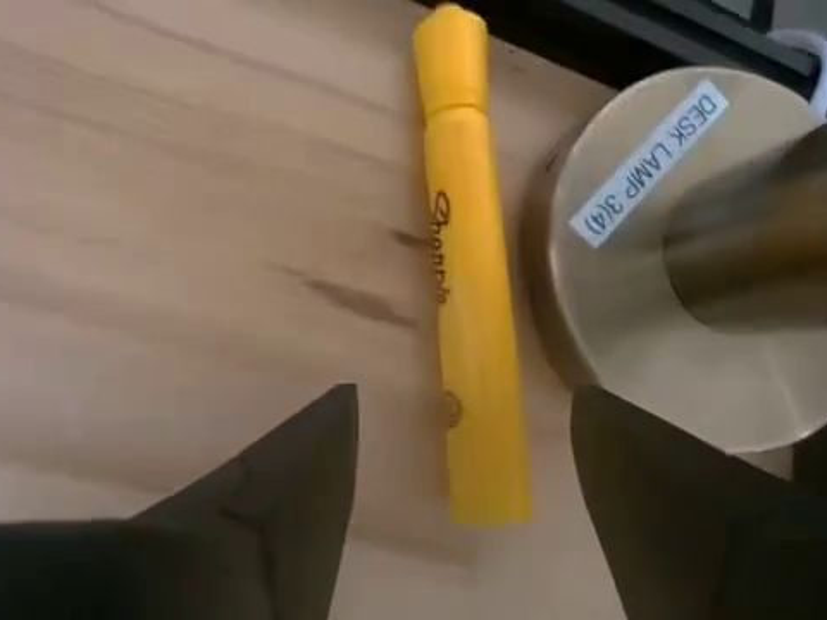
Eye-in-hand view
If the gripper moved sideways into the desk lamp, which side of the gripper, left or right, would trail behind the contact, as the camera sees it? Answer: left
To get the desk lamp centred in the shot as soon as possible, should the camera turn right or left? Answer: right
